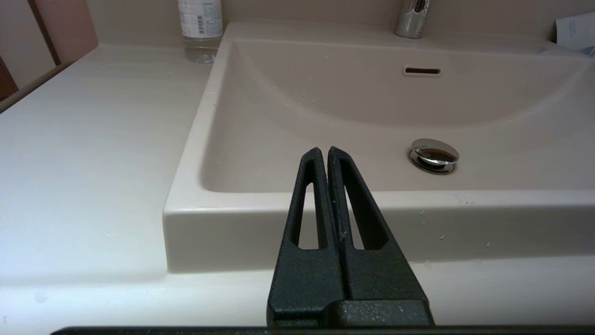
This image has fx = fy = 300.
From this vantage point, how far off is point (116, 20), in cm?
About 51 cm.
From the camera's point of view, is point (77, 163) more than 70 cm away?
No.
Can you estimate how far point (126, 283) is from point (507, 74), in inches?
About 24 in.
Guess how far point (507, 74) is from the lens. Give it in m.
About 0.50 m.
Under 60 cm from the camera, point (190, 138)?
Yes.
